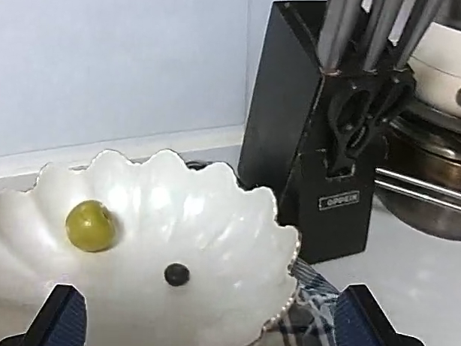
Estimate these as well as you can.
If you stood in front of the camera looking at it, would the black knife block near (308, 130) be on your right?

no

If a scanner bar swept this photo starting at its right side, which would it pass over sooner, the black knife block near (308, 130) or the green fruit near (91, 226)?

the black knife block

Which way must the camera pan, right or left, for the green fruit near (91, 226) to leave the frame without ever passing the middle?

right

